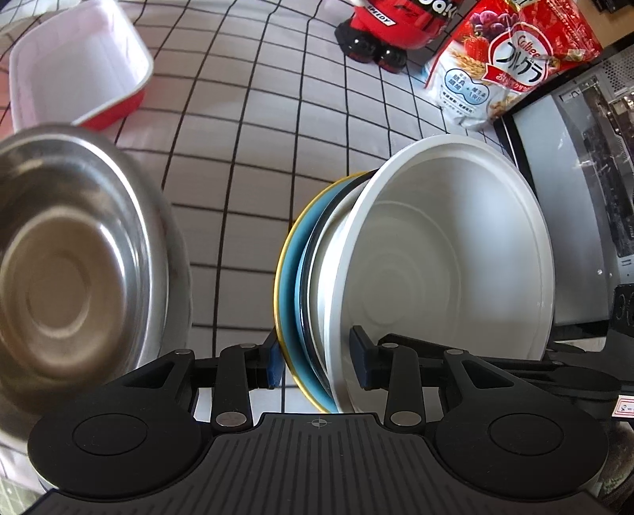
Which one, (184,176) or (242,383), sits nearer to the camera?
(242,383)

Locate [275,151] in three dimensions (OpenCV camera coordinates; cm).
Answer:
(-3.4, -8.6, 22.1)

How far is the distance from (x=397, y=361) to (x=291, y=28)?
34.4 cm

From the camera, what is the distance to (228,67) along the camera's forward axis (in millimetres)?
218

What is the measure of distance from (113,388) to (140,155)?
17.6 cm

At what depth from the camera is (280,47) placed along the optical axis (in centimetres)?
24.6

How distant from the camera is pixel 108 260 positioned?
0.150 meters

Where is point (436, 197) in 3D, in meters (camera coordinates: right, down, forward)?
(0.061, -0.032, 0.142)

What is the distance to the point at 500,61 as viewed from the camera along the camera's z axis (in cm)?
22.3

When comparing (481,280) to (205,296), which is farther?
(205,296)

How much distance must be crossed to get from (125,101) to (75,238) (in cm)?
9.8

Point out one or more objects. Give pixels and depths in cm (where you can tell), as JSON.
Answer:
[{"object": "blue plate", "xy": [287, 277]}, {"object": "table", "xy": [257, 170], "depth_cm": 21.3}]

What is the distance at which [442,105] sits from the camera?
12.33 inches

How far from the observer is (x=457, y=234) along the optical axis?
0.511 feet

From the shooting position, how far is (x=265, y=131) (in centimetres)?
22.1

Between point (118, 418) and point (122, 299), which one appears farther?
point (122, 299)

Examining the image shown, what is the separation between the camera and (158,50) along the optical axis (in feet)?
0.634

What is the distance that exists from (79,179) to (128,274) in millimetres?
65
